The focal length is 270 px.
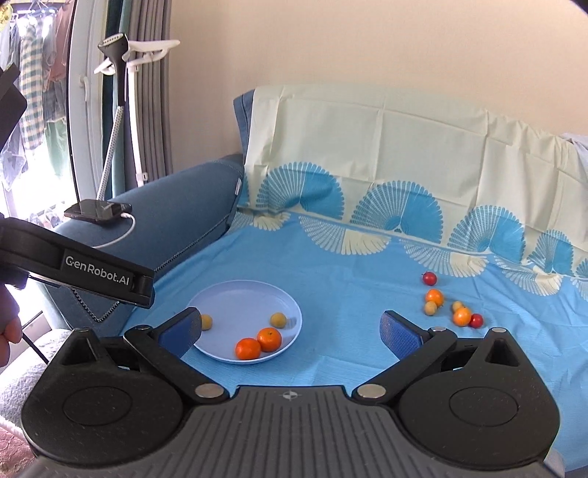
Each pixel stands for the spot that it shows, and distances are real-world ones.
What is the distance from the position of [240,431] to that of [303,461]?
0.54 inches

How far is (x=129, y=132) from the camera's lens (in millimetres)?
813

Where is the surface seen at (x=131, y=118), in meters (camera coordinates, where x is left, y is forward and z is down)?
(0.555, 0.757, -0.443)

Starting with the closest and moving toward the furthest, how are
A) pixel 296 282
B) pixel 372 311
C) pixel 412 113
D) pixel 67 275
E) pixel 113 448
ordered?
pixel 113 448, pixel 67 275, pixel 372 311, pixel 296 282, pixel 412 113

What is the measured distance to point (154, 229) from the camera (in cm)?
50.2

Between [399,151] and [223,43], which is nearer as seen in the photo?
[399,151]

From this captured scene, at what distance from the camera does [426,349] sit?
0.075 meters

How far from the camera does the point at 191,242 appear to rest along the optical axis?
24.33 inches

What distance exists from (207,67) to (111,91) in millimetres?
387

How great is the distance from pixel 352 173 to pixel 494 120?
0.474 meters

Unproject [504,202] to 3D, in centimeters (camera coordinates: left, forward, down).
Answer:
(-61.5, 61.1, -12.8)

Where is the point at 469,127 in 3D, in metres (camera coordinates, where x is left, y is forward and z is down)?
(-0.500, 0.602, -0.338)

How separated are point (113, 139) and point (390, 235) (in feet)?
3.025

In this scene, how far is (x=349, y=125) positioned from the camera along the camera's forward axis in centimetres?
70.2

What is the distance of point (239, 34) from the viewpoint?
787mm

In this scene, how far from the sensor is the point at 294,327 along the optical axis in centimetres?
43.5

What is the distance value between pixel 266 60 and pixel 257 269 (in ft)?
2.415

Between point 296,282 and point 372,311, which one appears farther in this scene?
point 296,282

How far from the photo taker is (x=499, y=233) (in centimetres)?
63.4

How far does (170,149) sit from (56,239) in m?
1.181

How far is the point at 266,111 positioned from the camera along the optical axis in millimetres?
760

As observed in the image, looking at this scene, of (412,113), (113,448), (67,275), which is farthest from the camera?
(412,113)
